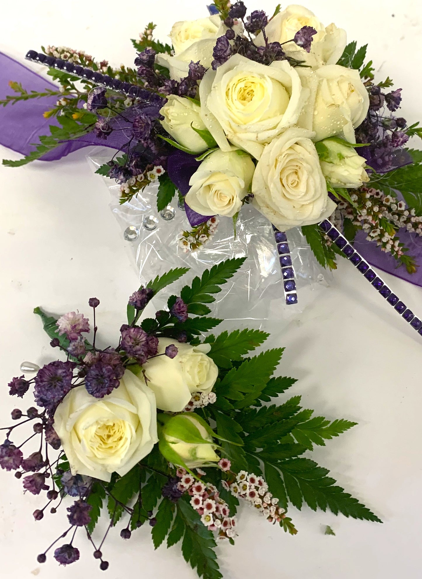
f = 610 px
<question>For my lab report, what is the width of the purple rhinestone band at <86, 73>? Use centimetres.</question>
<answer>0.5 centimetres</answer>
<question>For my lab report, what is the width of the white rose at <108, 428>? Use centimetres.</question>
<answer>3.8 centimetres</answer>
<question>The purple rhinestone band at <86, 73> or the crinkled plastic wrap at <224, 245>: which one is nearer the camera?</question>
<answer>the purple rhinestone band</answer>
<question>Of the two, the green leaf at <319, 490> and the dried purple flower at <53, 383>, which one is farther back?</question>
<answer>the green leaf</answer>
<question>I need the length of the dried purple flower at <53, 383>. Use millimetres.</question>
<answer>19 millimetres</answer>
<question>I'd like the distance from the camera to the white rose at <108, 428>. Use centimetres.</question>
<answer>22.0 centimetres</answer>
